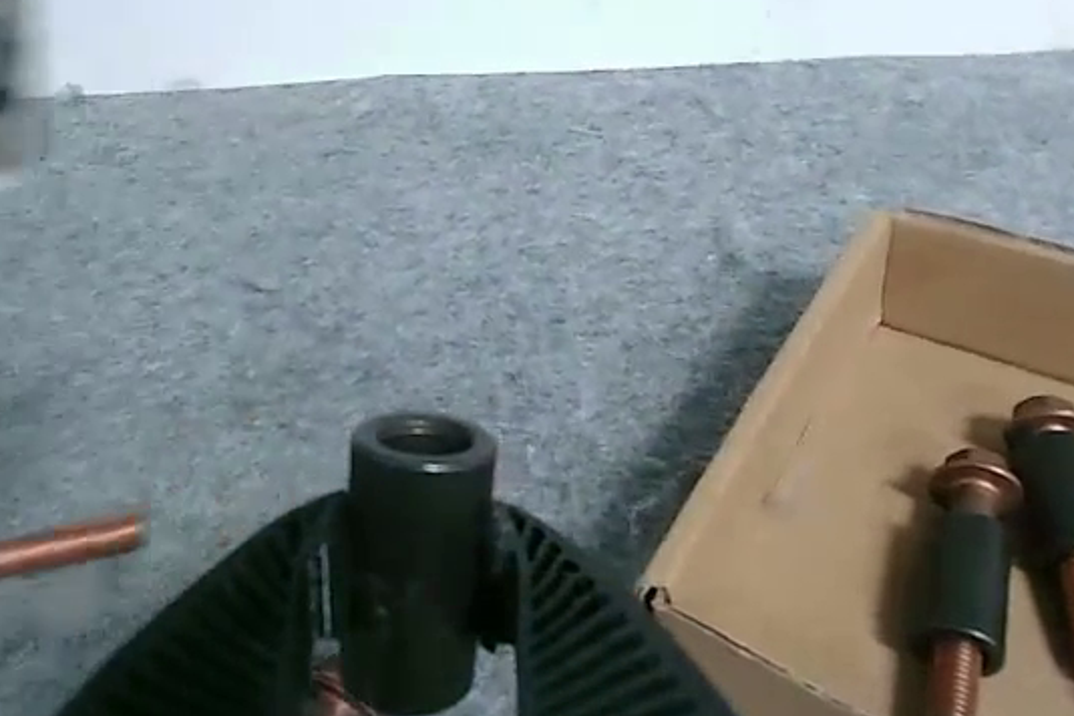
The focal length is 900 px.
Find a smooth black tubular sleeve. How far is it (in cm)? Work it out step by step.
Position in the image: (411, 544)
Edge pixels: (335, 555), (479, 573)
Size in pixels = √((479 − 335)² + (573 − 555)²) = 145 px
Physical size ≈ 1.9 cm
Depth = focal length × physical size ÷ size in pixels = 900 × 1.9 ÷ 145 = 11.8 cm
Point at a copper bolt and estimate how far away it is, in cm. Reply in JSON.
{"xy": [330, 710], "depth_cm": 19.9}
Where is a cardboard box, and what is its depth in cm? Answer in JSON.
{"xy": [938, 322], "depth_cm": 26.7}
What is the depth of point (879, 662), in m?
0.200
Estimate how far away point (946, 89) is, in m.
0.387
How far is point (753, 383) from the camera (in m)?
0.271
